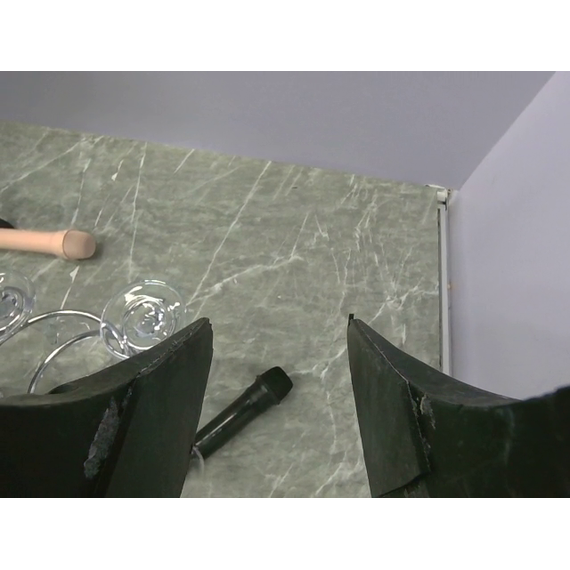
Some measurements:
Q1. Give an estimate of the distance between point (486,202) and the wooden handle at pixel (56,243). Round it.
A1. 0.68 m

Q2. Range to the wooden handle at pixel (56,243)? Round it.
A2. 0.53 m

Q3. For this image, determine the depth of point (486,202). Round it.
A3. 0.56 m

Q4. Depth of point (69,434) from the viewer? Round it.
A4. 0.06 m

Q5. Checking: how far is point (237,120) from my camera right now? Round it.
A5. 0.60 m

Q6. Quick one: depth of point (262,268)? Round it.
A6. 0.59 m

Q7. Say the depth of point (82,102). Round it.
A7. 0.61 m

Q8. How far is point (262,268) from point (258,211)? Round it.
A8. 0.11 m

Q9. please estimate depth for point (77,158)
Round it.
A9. 0.65 m

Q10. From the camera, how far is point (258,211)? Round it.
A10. 0.63 m

